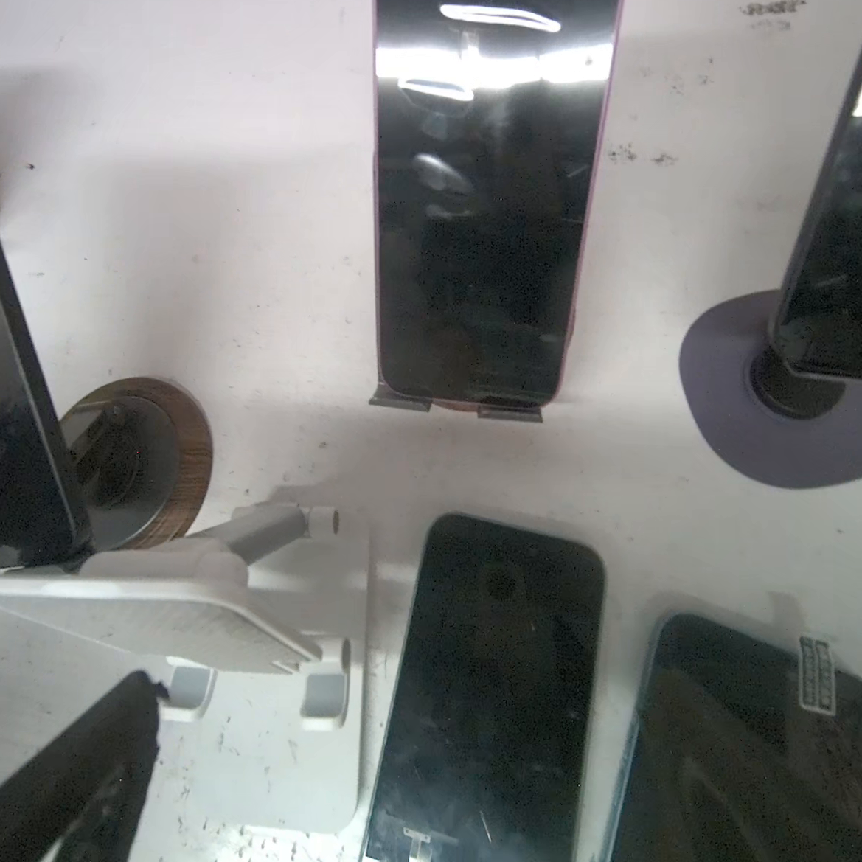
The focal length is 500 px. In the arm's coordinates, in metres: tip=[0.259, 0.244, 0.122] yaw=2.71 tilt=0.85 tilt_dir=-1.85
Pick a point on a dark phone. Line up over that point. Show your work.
Dark phone: at (484, 743)
Going straight down, the gripper lands at: (447, 654)
Error right in the picture ≈ 0.012 m
Error up in the picture ≈ -0.028 m
Picture right, in the arm's axes = (cos(yaw), sin(yaw)) = (cos(2.71), sin(2.71)) = (-0.908, 0.418)
Picture up, in the arm's axes = (-sin(yaw), cos(yaw)) = (-0.418, -0.908)
Move = error right × picture right + error up × picture up = 0.012 × (-0.908, 0.418) + (-0.028) × (-0.418, -0.908) = (0.001, 0.030) m
Goal = tip + move = (0.259, 0.244) + (0.001, 0.030) = (0.260, 0.274) m
Distance to move = √(0.001² + 0.030²) = 0.030 m
Lined up before the move (within 0.02 m)? 0.030 ≥ 0.02, so no
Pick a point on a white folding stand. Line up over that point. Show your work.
White folding stand: at (243, 599)
Going straight down, the gripper lands at: (447, 654)
Error right in the picture ≈ -0.037 m
Error up in the picture ≈ 0.017 m
Picture right, in the arm's axes = (cos(yaw), sin(yaw)) = (cos(2.71), sin(2.71)) = (-0.908, 0.418)
Picture up, in the arm's axes = (-sin(yaw), cos(yaw)) = (-0.418, -0.908)
Move = error right × picture right + error up × picture up = -0.037 × (-0.908, 0.418) + 0.017 × (-0.418, -0.908) = (0.026, -0.031) m
Goal = tip + move = (0.259, 0.244) + (0.026, -0.031) = (0.285, 0.213) m
Distance to move = √(0.026² + (-0.031)²) = 0.040 m
Lined up before the move (within 0.02 m)? 0.040 ≥ 0.02, so no
